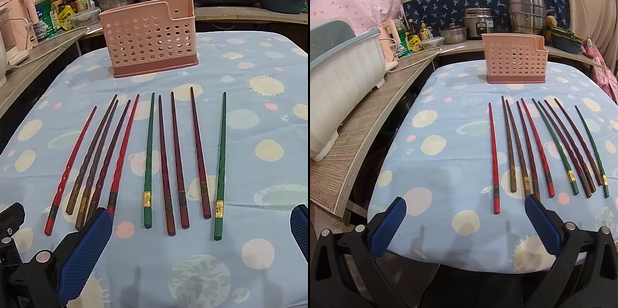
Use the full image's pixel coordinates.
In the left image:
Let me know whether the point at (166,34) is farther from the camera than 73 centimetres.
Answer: No.
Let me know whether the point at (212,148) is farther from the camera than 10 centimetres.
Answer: Yes.
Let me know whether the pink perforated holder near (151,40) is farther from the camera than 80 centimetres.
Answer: No.
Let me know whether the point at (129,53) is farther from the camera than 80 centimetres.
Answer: No.
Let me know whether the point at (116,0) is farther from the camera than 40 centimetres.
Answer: Yes.
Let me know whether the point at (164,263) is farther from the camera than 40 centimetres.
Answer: No.
